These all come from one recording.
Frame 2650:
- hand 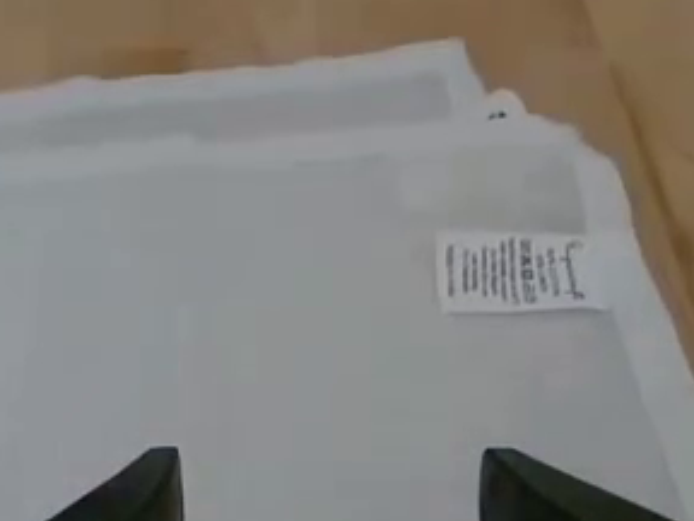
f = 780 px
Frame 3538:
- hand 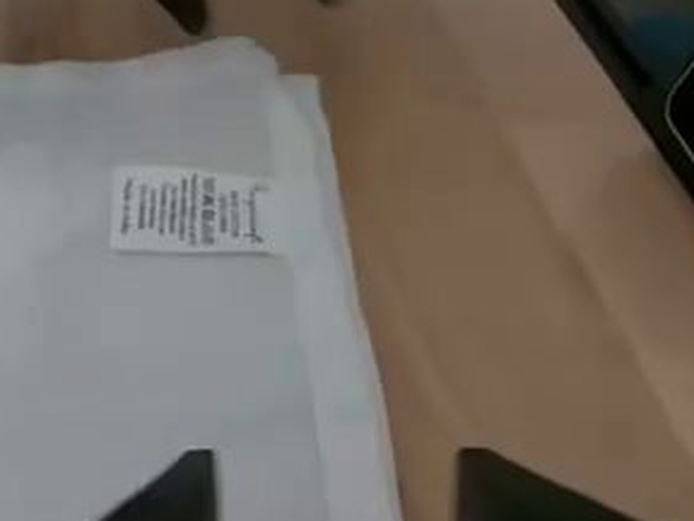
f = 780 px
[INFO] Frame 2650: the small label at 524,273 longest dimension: 0.04m
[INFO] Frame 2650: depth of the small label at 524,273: 0.22m
